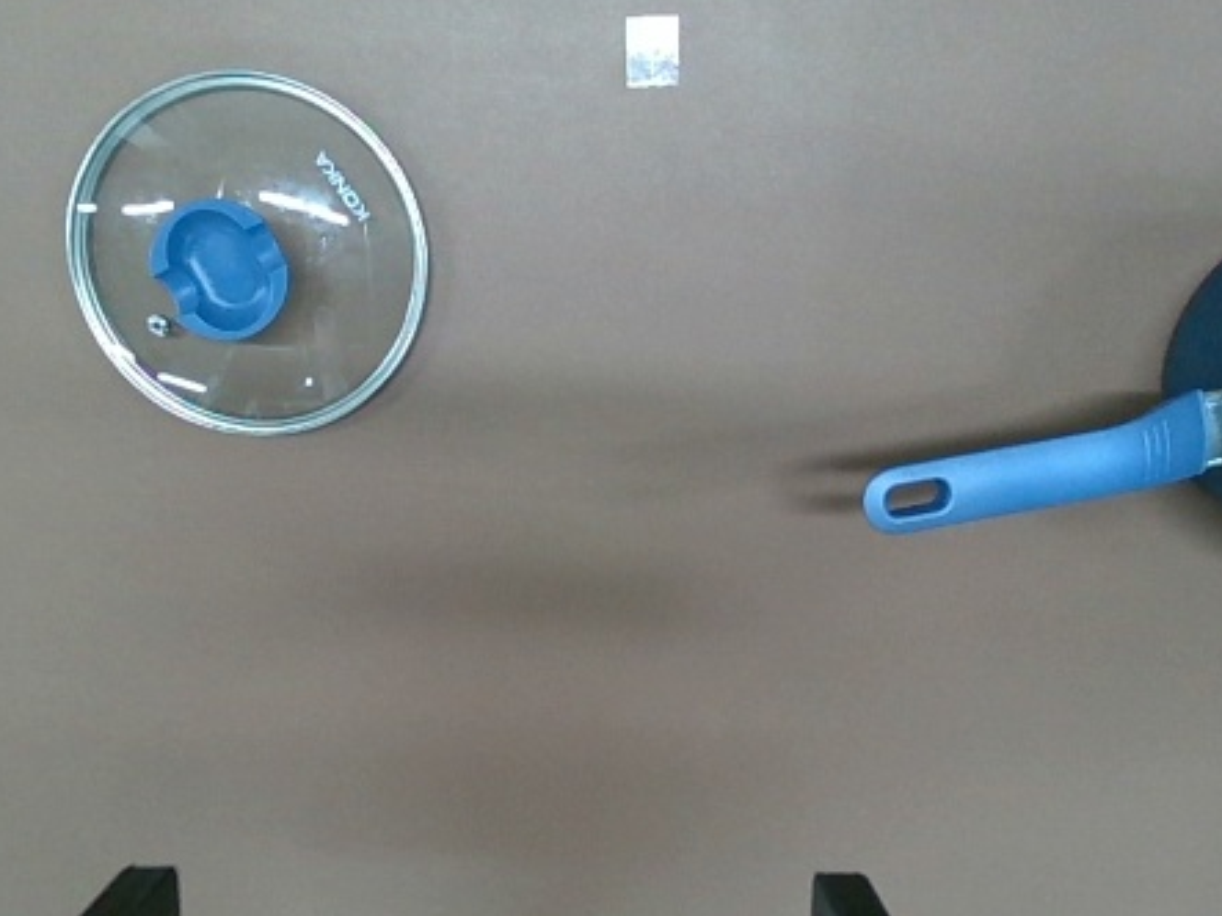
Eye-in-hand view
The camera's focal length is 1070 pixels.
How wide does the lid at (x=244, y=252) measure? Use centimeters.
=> Something like 17.0cm.
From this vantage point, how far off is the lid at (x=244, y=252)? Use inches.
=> I'd estimate 18.4in.
